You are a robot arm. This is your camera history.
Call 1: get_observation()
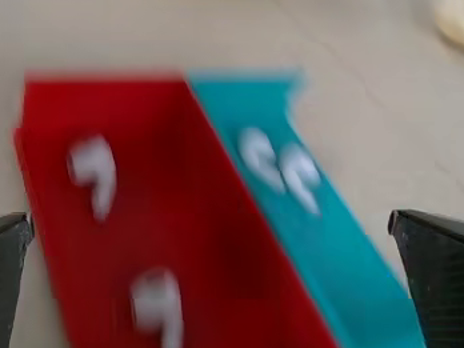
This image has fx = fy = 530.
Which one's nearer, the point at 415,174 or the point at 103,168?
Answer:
point at 103,168
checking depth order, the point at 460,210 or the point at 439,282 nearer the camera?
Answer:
point at 439,282
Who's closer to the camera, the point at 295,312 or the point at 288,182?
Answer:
point at 295,312
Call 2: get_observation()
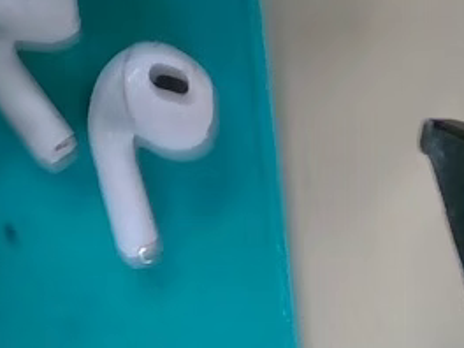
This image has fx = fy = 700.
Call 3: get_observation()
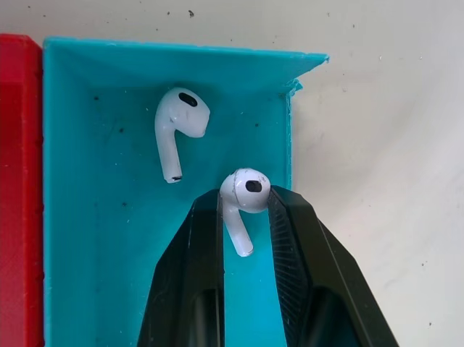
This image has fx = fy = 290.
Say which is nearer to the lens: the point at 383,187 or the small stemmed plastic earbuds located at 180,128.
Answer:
small stemmed plastic earbuds located at 180,128
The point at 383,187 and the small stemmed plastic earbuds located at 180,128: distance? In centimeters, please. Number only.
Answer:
11.0
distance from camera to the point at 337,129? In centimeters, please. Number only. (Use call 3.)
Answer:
13.7
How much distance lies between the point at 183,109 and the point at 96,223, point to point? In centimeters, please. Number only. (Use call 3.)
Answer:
5.5
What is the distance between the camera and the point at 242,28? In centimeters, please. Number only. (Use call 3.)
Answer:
11.9
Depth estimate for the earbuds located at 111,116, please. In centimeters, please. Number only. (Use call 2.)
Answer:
11.4
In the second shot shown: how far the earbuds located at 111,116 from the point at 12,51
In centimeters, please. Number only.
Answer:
2.0
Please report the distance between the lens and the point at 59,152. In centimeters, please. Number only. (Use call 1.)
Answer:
22.5
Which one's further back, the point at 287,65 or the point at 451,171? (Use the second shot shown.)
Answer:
point at 287,65
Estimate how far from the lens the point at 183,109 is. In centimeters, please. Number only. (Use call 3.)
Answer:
10.1
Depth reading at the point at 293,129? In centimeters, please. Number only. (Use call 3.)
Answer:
13.0
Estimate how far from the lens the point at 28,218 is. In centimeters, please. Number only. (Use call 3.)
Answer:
8.0
